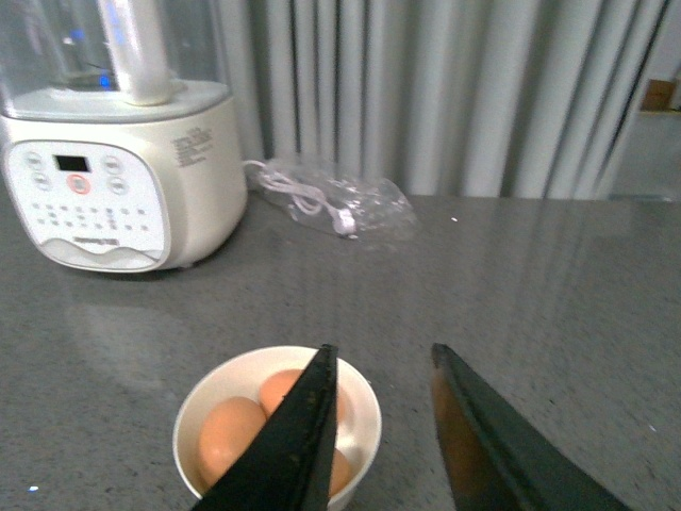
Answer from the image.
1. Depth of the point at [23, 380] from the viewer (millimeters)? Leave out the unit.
329
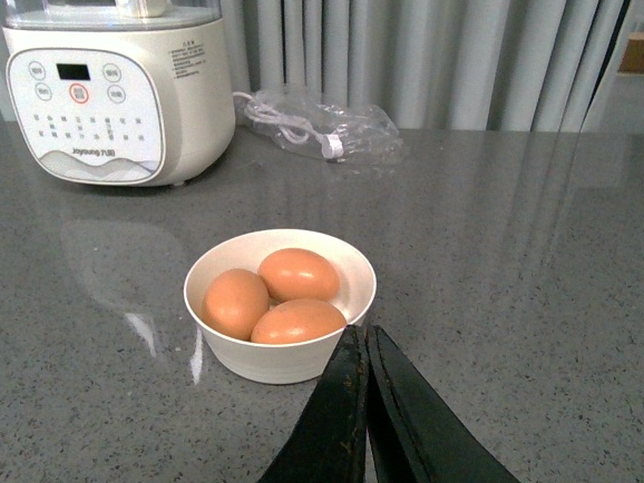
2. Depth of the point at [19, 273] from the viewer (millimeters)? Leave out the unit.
358
